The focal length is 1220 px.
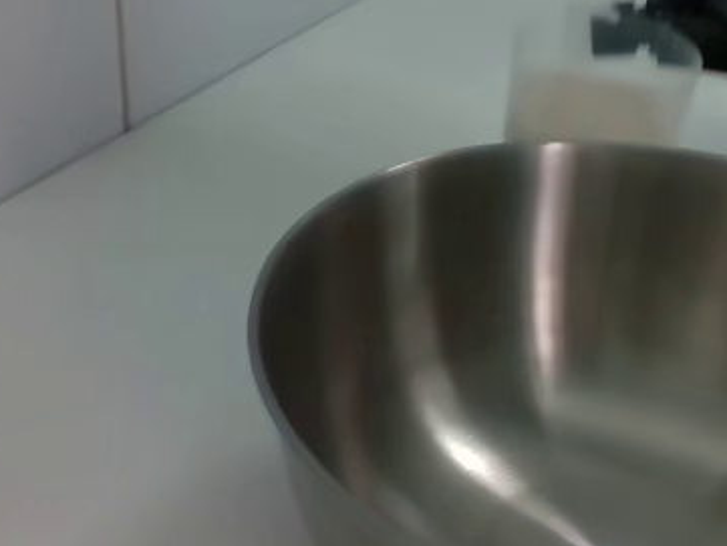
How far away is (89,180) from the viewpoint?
57.2cm

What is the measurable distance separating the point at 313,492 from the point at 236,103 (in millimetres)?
410

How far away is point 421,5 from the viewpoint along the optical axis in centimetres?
78.5

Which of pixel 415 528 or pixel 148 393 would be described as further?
pixel 148 393

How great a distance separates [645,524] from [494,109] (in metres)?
0.31

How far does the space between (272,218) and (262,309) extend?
0.764 ft

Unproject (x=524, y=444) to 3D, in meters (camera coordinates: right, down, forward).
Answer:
(0.054, 0.057, 0.413)

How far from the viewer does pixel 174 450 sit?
41.4 centimetres

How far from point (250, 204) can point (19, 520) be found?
21.1cm

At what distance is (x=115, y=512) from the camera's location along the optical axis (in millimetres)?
389

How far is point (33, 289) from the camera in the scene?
19.47 inches

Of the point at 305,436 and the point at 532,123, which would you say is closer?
the point at 305,436

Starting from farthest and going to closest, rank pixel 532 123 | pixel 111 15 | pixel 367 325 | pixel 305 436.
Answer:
pixel 111 15, pixel 532 123, pixel 367 325, pixel 305 436

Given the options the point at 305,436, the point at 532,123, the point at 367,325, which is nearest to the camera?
the point at 305,436

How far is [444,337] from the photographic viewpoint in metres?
0.41

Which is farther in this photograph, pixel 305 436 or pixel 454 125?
pixel 454 125

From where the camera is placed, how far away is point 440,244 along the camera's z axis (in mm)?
405

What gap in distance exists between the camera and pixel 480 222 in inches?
16.22

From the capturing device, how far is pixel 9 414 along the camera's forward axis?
0.43 metres

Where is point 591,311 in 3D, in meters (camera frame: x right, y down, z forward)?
(0.079, 0.013, 0.427)

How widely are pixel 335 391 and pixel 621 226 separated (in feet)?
0.39

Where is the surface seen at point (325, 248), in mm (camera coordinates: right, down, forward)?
(-11, -7, 365)

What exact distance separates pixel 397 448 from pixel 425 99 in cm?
30.6
